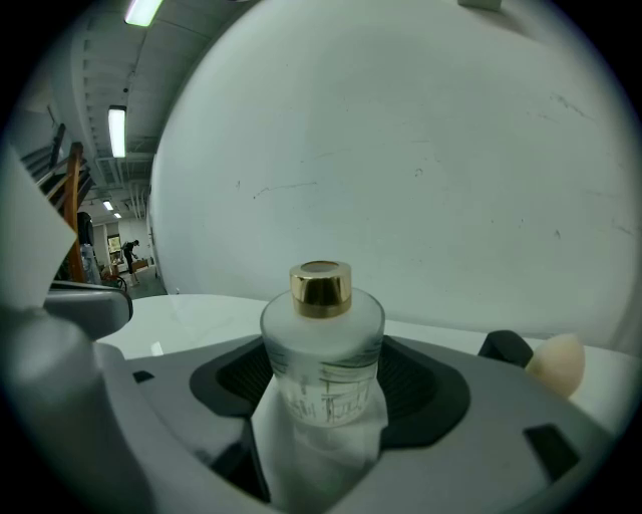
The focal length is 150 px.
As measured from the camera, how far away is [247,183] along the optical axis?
10.10 inches

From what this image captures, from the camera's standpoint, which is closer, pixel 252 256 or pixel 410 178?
pixel 410 178

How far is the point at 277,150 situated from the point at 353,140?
12.6cm

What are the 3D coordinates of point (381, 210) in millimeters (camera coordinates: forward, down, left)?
(165, -55, -66)

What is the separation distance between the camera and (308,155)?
18.7 cm

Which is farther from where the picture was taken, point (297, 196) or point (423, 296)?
point (297, 196)

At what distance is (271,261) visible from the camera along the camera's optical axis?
0.896 ft

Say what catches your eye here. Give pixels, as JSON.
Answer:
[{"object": "bottle", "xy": [323, 351]}]

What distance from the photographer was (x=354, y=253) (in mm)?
195

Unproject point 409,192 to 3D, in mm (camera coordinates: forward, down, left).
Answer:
(146, -72, -93)

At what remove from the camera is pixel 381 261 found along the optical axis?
0.18 metres

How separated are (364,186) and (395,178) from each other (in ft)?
0.12

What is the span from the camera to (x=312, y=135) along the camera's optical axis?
17.6 cm

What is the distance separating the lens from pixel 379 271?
0.606 ft

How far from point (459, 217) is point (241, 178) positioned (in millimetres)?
359

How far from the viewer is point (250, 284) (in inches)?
12.92

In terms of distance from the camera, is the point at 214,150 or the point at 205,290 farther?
the point at 205,290

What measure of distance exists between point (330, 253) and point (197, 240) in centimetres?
52.1
